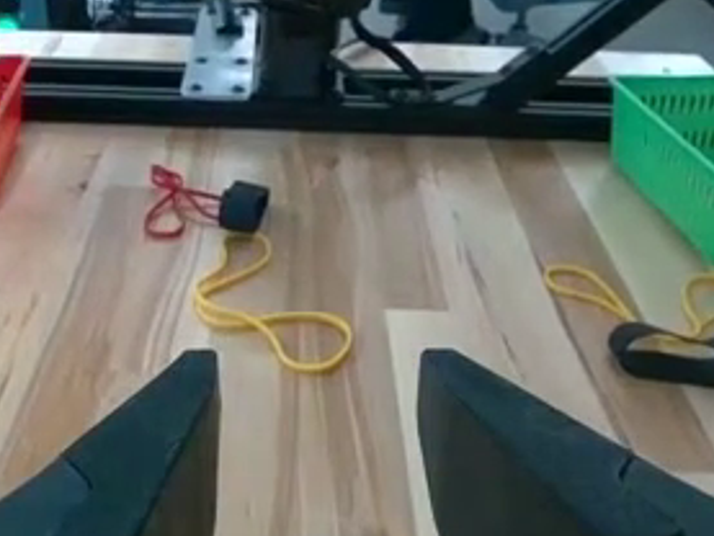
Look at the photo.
more remote of the point at (369, 269) and the point at (310, 408) - The point at (369, 269).
more remote of the point at (222, 135) and the point at (207, 392) - The point at (222, 135).
more remote of the point at (475, 323) and the point at (372, 96) - The point at (372, 96).
